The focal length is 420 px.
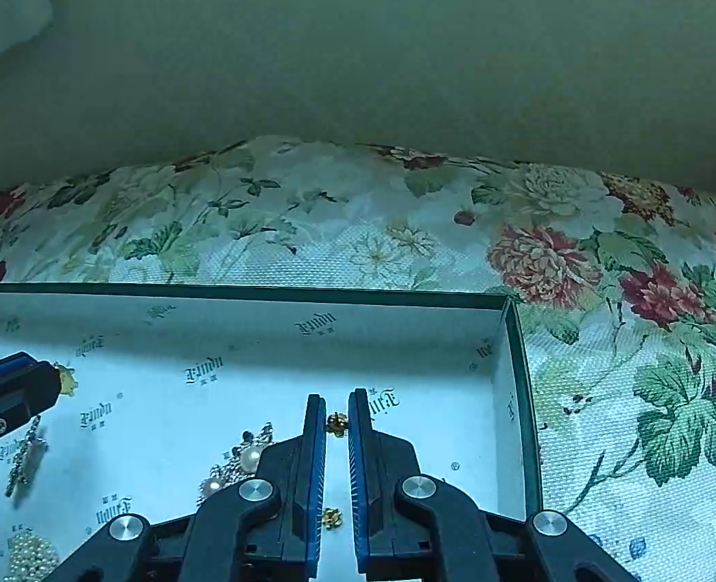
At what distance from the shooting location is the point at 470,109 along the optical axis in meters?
0.338

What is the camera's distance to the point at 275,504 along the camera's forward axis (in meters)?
0.074

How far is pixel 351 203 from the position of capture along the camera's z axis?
0.821 ft

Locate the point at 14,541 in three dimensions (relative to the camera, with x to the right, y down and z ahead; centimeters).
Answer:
(-14.1, 10.3, 10.5)

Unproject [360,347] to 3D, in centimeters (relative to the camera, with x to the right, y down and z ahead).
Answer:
(0.1, 2.4, 17.3)

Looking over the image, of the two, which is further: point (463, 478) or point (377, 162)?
point (377, 162)

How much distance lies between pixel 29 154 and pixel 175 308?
0.379 metres

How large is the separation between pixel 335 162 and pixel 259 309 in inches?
6.07

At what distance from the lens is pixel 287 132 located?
36.0cm

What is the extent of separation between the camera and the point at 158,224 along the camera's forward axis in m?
0.250

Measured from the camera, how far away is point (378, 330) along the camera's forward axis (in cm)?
16.6

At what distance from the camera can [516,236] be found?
0.814 ft

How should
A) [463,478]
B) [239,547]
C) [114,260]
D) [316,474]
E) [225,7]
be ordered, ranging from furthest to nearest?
[225,7] > [114,260] > [463,478] > [316,474] > [239,547]

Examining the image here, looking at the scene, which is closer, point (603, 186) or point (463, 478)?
point (463, 478)

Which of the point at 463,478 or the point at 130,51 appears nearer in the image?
the point at 463,478

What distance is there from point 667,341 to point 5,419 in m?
0.290

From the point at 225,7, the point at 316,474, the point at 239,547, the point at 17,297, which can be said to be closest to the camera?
the point at 239,547

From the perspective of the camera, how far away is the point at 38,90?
0.306 metres

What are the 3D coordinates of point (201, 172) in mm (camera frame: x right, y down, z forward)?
(-115, -88, 287)

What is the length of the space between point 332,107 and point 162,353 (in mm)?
262

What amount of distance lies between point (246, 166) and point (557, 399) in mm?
245

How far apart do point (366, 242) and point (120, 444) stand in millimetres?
161

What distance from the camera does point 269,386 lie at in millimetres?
169
